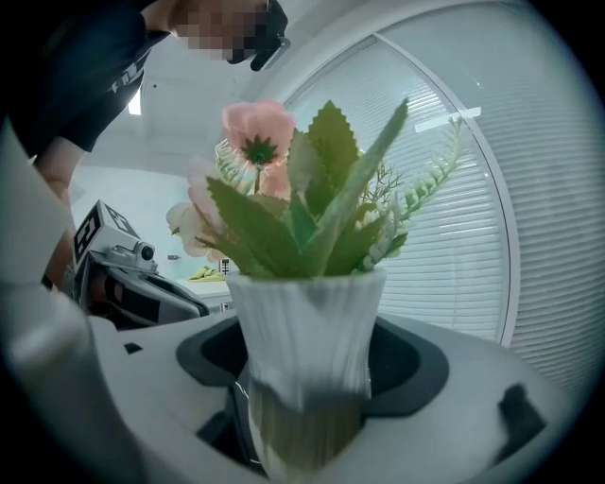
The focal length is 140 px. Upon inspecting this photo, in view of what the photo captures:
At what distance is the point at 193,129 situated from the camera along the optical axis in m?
2.228

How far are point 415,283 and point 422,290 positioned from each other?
0.033 metres

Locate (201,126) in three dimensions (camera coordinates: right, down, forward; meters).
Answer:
(-2.241, -2.530, 2.230)

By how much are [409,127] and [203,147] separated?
13.722 ft

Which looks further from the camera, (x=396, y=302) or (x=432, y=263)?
(x=396, y=302)

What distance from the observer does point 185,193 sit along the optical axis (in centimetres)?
250.6

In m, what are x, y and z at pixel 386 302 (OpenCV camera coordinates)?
(0.302, 0.224, 0.457)

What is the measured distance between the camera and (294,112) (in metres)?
1.001

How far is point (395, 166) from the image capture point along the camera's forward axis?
17.86 inches

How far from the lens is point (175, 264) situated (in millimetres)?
2045

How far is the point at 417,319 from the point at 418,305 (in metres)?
0.047

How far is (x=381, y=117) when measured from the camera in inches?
18.81

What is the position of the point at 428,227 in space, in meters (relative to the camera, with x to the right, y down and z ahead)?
(0.404, -0.044, 0.374)

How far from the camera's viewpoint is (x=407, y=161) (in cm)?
41.7

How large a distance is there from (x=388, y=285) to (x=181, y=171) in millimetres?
4034

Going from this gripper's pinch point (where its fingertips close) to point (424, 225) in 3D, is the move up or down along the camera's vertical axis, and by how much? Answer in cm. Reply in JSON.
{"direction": "up", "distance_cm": 10.4}

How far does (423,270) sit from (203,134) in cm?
425.1

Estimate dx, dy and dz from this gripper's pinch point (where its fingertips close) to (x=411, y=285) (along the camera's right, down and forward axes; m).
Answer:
(0.369, 0.098, 0.294)

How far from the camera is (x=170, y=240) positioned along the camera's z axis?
6.826 ft

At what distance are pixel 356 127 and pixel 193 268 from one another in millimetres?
3016

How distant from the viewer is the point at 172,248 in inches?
81.48

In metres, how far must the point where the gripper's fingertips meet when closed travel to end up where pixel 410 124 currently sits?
0.729
